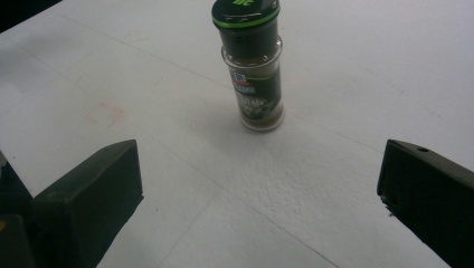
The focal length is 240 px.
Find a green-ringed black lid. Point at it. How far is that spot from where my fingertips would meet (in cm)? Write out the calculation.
Where the fingertips would meet: at (255, 152), depth ~ 11.2 cm
Green-ringed black lid: at (237, 13), depth ~ 13.4 cm
Ahead = object depth - fingertip depth = 13.4 - 11.2 = 2.2 cm
Right of the fingertips ~ -0.8 cm
Down from the fingertips ~ -7.5 cm
Straight-line distance = sqrt(ahead**2 + right**2 + down**2) = sqrt(2.2**2 + (-0.8)**2 + (-7.5)**2) = 7.9 cm
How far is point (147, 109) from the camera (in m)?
0.263
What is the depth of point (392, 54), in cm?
24.6
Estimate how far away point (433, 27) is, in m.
0.259
